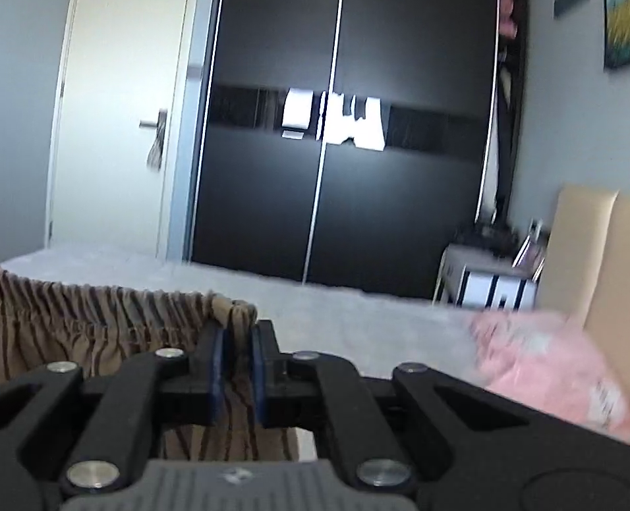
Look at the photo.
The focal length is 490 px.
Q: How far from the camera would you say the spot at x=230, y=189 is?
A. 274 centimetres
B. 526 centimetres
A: A
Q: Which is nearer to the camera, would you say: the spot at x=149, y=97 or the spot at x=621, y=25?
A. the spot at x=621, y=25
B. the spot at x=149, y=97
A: A
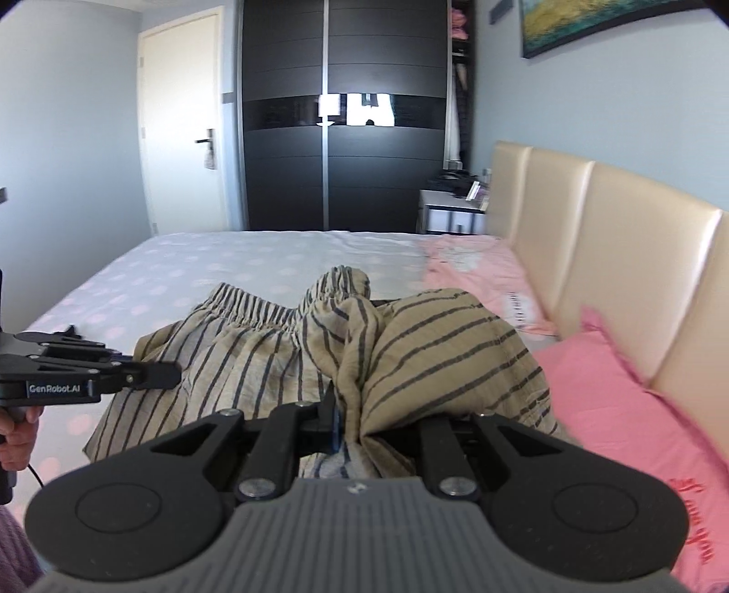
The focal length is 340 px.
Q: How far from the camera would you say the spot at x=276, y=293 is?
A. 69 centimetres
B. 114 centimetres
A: B
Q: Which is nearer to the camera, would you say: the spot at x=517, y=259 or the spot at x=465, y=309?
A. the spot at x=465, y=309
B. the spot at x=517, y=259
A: A
